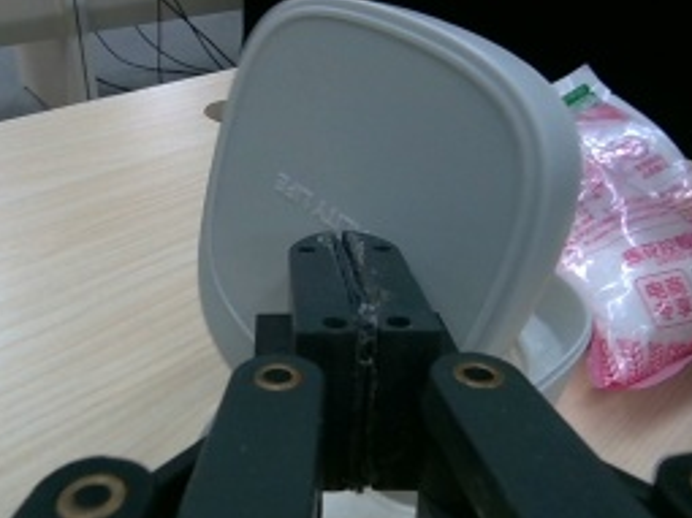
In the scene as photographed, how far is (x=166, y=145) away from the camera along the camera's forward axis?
0.43 metres

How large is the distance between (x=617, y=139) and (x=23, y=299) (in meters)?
0.34

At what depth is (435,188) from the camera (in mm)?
98

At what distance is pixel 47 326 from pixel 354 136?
8.69 inches

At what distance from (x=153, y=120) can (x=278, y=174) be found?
35.9 cm

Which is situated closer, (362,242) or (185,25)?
(362,242)

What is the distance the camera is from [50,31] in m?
1.48

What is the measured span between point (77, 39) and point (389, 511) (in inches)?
64.99

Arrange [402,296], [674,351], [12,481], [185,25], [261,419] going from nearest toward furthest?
1. [261,419]
2. [402,296]
3. [12,481]
4. [674,351]
5. [185,25]

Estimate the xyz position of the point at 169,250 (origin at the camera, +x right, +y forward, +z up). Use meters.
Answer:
(-0.101, 0.329, 0.005)

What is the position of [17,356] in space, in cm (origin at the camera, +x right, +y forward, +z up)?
(-14.8, 25.4, -4.4)

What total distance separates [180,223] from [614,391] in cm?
24.8

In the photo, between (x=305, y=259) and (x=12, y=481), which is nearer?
(x=305, y=259)

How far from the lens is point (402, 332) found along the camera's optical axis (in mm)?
81

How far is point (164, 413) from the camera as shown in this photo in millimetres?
242

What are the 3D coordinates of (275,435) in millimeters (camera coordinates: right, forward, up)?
(-7, 62, -18)

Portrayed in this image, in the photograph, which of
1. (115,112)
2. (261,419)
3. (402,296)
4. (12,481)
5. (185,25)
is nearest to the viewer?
(261,419)

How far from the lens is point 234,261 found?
163 millimetres

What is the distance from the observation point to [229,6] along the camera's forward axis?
178.7 centimetres

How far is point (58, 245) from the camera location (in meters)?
0.32

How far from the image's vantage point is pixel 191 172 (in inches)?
15.81

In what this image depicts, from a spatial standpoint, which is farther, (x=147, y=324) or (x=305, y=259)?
(x=147, y=324)
